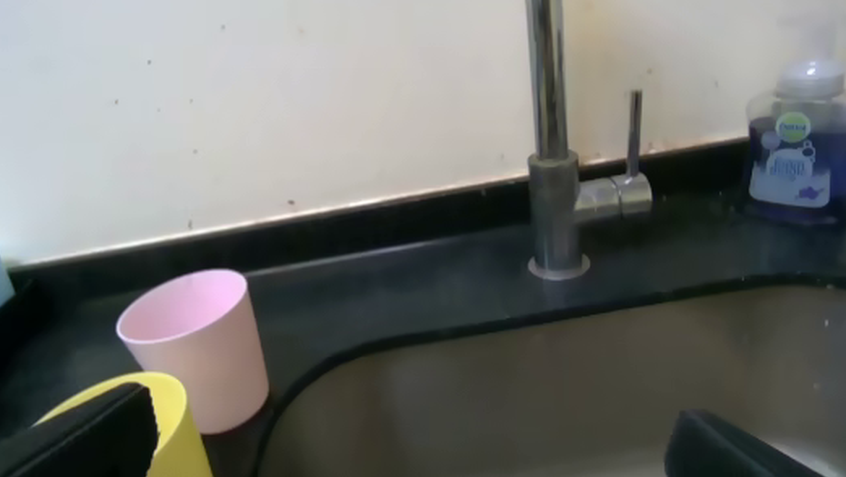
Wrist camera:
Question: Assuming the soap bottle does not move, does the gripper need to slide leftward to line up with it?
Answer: no

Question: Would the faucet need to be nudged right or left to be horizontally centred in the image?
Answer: left

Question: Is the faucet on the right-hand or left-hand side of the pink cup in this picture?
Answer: right

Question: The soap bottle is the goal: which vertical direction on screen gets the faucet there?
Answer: up

